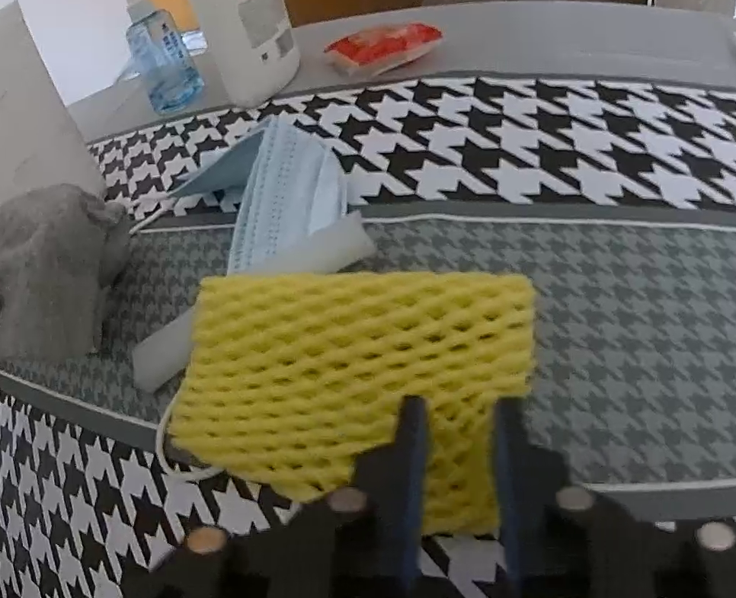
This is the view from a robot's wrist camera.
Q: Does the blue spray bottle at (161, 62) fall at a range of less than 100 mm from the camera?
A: No.
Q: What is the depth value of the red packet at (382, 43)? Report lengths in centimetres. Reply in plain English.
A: In camera coordinates, the red packet at (382, 43) has a depth of 26.8 cm.
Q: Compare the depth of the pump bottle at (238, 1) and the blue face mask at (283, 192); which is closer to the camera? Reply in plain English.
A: For the pump bottle at (238, 1) versus the blue face mask at (283, 192), closer to the camera is the blue face mask.
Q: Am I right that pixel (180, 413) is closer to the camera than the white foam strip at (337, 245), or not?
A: Yes.
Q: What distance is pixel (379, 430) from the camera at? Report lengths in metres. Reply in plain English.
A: Relative to the camera, pixel (379, 430) sits at a depth of 0.123 m.
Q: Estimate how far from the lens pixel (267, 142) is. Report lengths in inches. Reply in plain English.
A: The range from the camera to pixel (267, 142) is 7.3 in.
